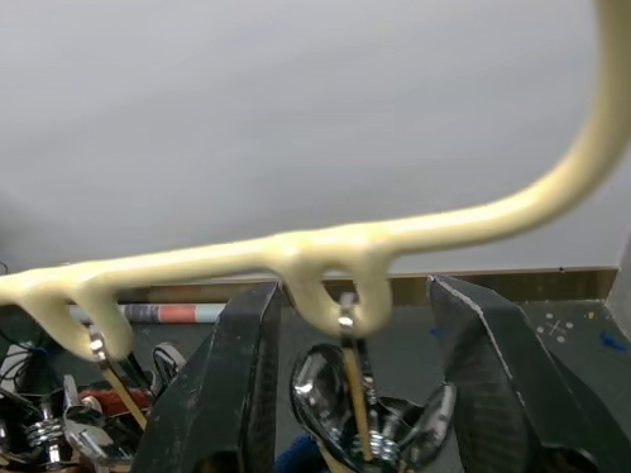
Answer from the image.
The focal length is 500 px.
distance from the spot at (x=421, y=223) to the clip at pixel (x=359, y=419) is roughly 40 millimetres
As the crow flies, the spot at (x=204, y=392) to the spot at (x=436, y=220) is 45 millimetres.
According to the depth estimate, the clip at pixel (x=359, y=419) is 93 millimetres from the camera.
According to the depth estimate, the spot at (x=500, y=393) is 70 millimetres from the camera.
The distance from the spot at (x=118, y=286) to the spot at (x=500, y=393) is 64 millimetres.
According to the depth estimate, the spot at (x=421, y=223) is 82 millimetres from the camera.
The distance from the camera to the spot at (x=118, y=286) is 85 millimetres.
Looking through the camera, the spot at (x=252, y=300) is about 82 millimetres away.
